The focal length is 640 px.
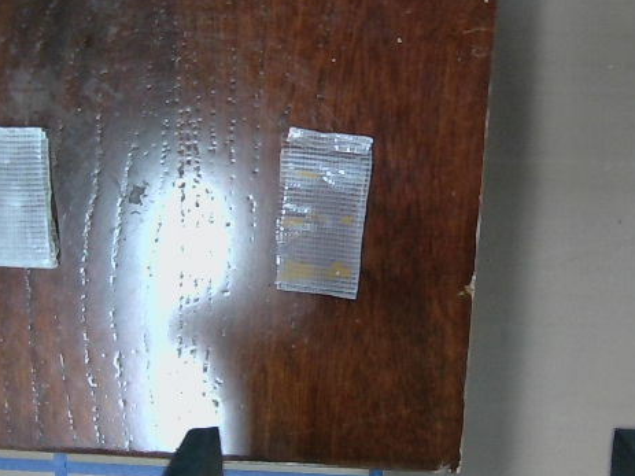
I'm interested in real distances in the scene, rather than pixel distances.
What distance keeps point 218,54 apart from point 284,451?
0.151 meters

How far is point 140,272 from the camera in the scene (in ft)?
0.790

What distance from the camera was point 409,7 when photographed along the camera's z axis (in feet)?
0.716

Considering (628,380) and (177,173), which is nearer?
(177,173)

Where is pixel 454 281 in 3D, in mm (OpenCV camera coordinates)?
(50, 16, 231)

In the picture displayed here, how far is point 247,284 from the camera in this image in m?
0.238

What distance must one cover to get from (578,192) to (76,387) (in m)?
0.329

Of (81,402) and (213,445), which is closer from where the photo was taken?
(213,445)

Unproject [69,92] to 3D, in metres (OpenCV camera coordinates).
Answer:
(-0.089, -0.052, 0.233)

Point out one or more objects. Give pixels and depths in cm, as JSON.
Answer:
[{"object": "cabinet", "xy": [183, 183], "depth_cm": 23.4}]

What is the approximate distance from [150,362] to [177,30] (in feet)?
0.403

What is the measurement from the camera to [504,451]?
452mm

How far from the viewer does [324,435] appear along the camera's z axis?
0.805 feet

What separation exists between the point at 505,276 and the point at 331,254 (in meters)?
0.235

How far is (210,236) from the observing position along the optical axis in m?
0.237

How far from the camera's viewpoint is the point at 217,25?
22.5 cm

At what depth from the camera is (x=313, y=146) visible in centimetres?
22.8

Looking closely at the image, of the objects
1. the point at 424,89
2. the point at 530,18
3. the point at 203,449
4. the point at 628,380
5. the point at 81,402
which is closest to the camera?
the point at 203,449
